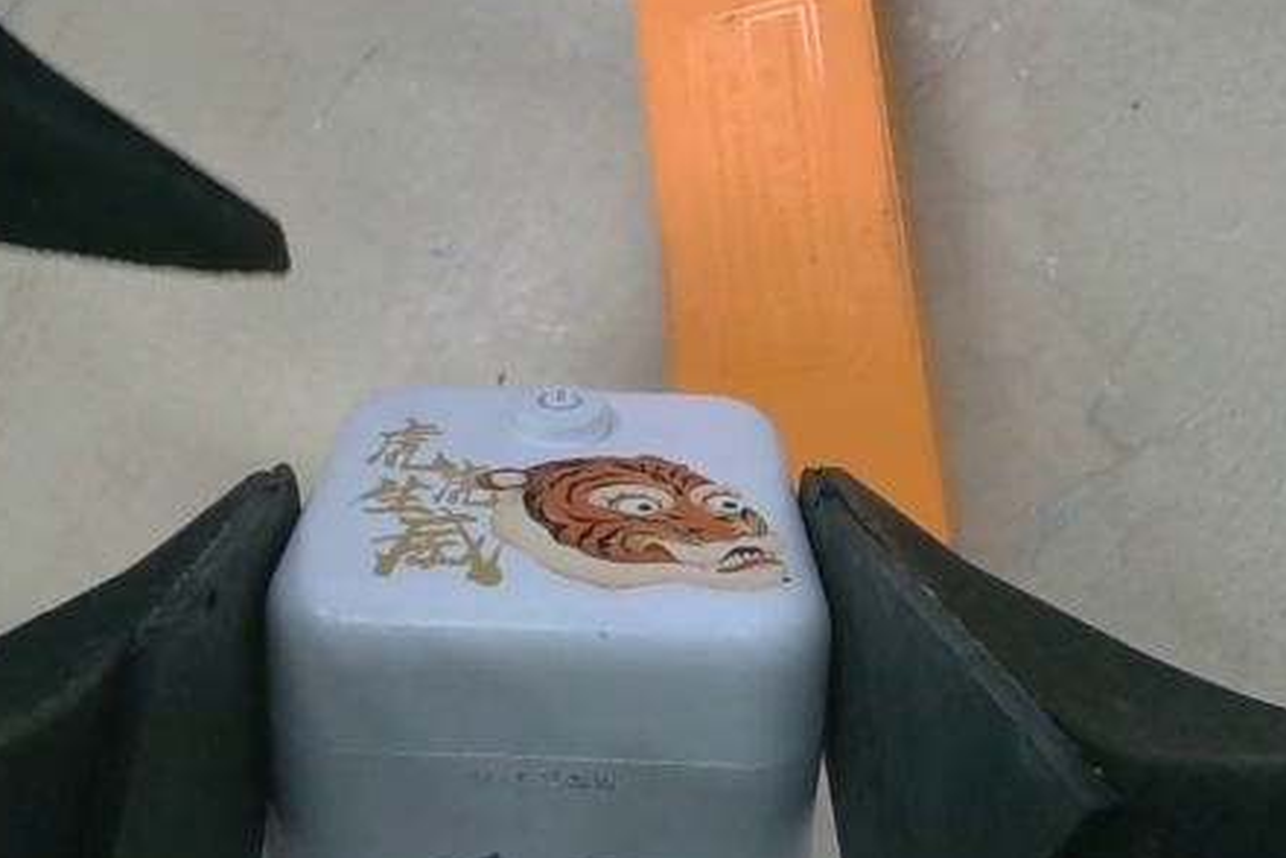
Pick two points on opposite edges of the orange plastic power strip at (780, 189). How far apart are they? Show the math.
Actual size ≈ 4.9 cm
Edge pixels: (656, 209), (895, 172)
Size in pixels = √((895 − 656)² + (209 − 172)²) = 242 px
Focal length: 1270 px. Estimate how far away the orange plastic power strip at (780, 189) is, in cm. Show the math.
Depth = focal length × actual size ÷ size in pixels = 1270 × 4.9 ÷ 242 = 25.7 cm
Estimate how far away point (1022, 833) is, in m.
0.07
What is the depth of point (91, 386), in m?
0.35
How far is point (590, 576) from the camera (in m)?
0.12
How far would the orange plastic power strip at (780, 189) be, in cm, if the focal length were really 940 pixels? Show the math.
Depth = focal length × actual size ÷ size in pixels = 940 × 4.9 ÷ 242 = 19.0 cm
